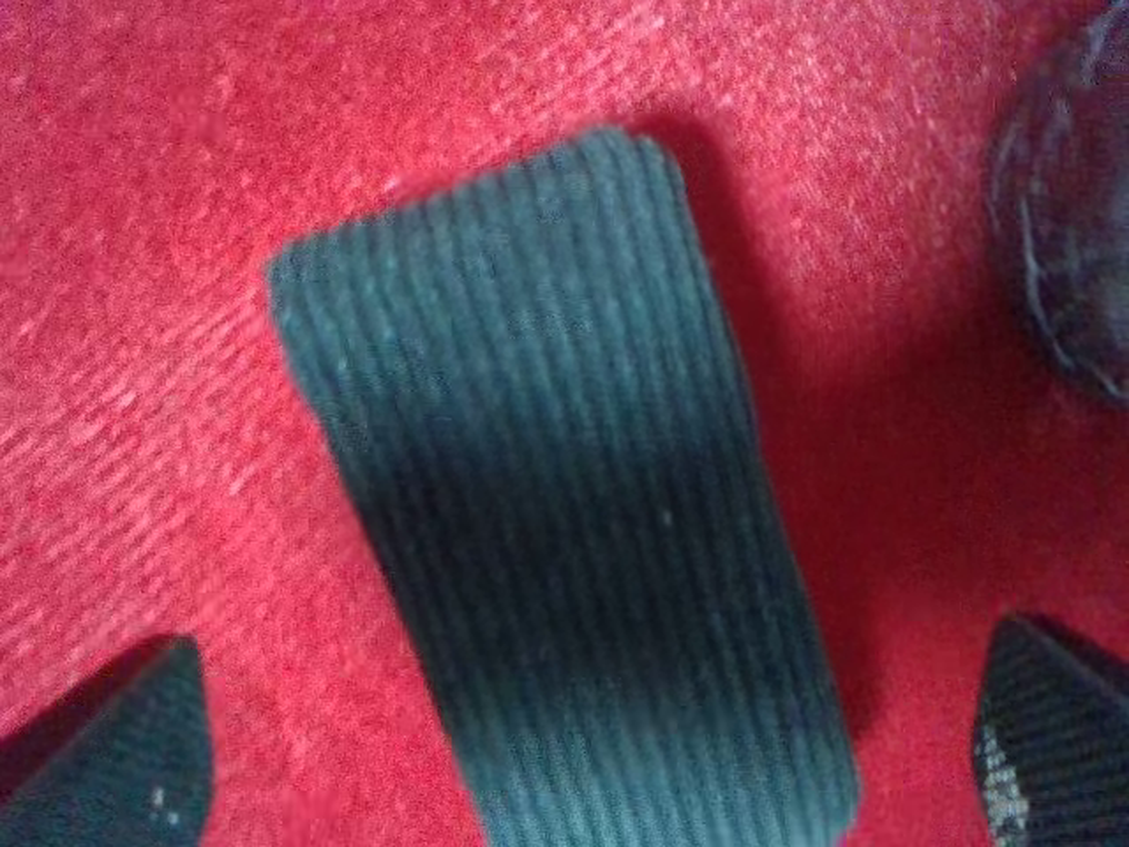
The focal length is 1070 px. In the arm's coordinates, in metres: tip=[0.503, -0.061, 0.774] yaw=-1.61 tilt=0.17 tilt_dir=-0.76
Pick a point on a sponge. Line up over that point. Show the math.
Sponge: at (565, 496)
Going straight down, the gripper lands at: (583, 620)
Gap right in the image ≈ -0.002 m
Gap up in the image ≈ 0.018 m
Image right, in the arm's axes = (cos(yaw), sin(yaw)) = (cos(-1.61), sin(-1.61)) = (-0.039, -0.999)
Image up, in the arm's axes = (-sin(yaw), cos(yaw)) = (0.999, -0.039)
Move = gap right * image right + gap up * image up = -0.002 * (-0.039, -0.999) + 0.018 * (0.999, -0.039) = (0.018, 0.001) m
Goal = tip + move = (0.503, -0.061) + (0.018, 0.001) = (0.521, -0.060) m
Distance to move = sqrt(0.018^2 + 0.001^2) = 0.018 m
Lined up before the move (within 0.02 m)? 0.018 < 0.02, so yes
